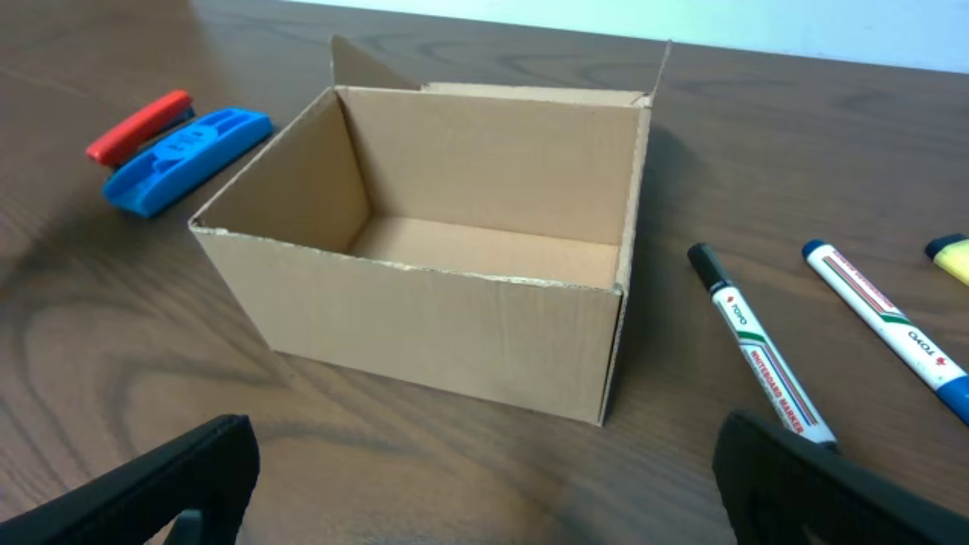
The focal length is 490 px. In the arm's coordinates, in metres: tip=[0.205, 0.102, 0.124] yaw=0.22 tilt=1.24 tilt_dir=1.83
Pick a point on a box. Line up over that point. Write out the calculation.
Box: pixel (415, 235)
Going straight down, the gripper lands: below the image
Gap right in the image ≈ -0.060 m
Gap up in the image ≈ 0.219 m
Image right, in the arm's axes = (cos(yaw), sin(yaw)) = (cos(0.22), sin(0.22)) = (0.976, 0.218)
Image up, in the arm's axes = (-sin(yaw), cos(yaw)) = (-0.218, 0.976)
Move = gap right × image right + gap up × image up = -0.060 × (0.976, 0.218) + 0.219 × (-0.218, 0.976) = (-0.106, 0.201) m
New position = tip + move = (0.205, 0.102) + (-0.106, 0.201) = (0.099, 0.303) m
Length of the move = √((-0.106)² + 0.201²) = 0.227 m
Lined up to begin with (within 0.02 m)? 0.227 ≥ 0.02, so no
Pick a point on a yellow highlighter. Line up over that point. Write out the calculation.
Yellow highlighter: pixel (947, 250)
Going straight down, the gripper lands: below the image
Gap right in the image ≈ 0.257 m
Gap up in the image ≈ 0.170 m
Image right, in the arm's axes = (cos(yaw), sin(yaw)) = (cos(0.22), sin(0.22)) = (0.976, 0.218)
Image up, in the arm's axes = (-sin(yaw), cos(yaw)) = (-0.218, 0.976)
Move = gap right × image right + gap up × image up = 0.257 × (0.976, 0.218) + 0.170 × (-0.218, 0.976) = (0.214, 0.222) m
New position = tip + move = (0.205, 0.102) + (0.214, 0.222) = (0.419, 0.324) m
Length of the move = √(0.214² + 0.222²) = 0.308 m
Lined up to begin with (within 0.02 m)? 0.308 ≥ 0.02, so no
